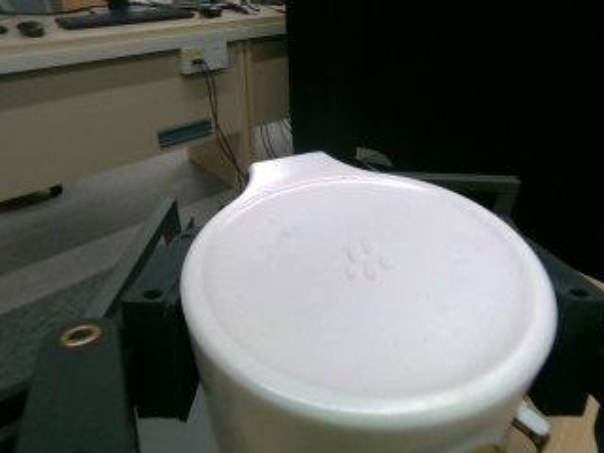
Q1. Checking: how far is the spot at [357, 229] from my camera right now, in metres?
A1. 0.084 metres.

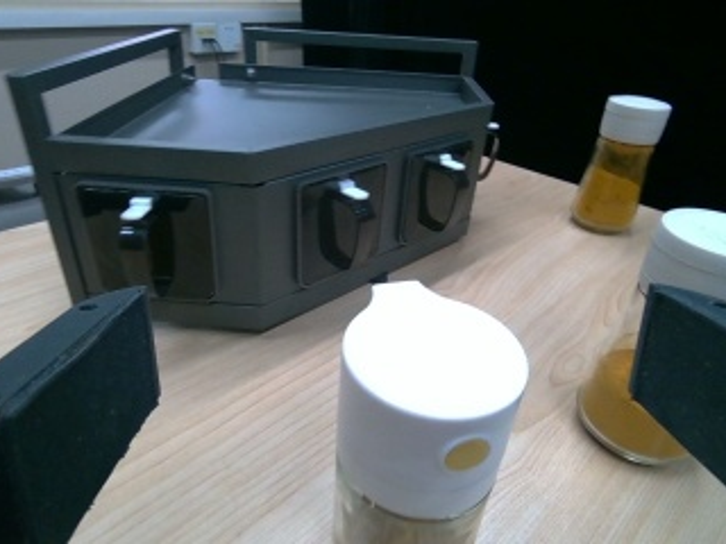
Q2. Checking: how far is the dark corner rack at [257, 171] from my camera right now, in metres?
A2. 0.328 metres.

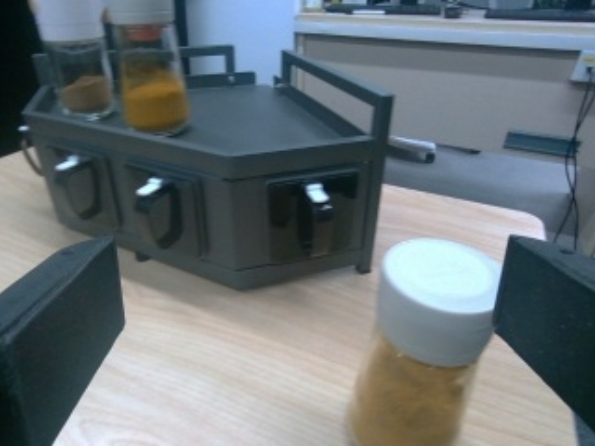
Q3. Checking: how far is the spot at [173, 183] from my camera right now, in metres?
A3. 0.329 metres.

